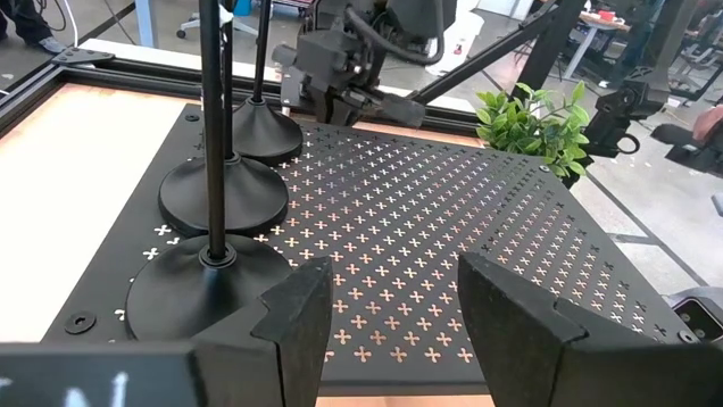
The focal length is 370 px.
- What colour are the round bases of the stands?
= The round bases are black.
- From this vantage point, how far off is the holders at (212,285)? I need it in cm. Just the number.
= 13.9
- What's the depth to the spot at (256,264)? I need it in cm. Just the number.
= 15.6
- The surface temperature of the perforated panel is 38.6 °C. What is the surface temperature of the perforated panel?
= 38.6 °C
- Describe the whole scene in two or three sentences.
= A dark perforated panel lies on a light wooden surface, with three round-based black stands lined up on its left side and a leafy green plant at its far right edge. Two dark gripper fingers reach in from the bottom of the view. Behind the panel are a black metal frame, robotic equipment and a workspace with tables and chairs.
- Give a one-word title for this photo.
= Workspace
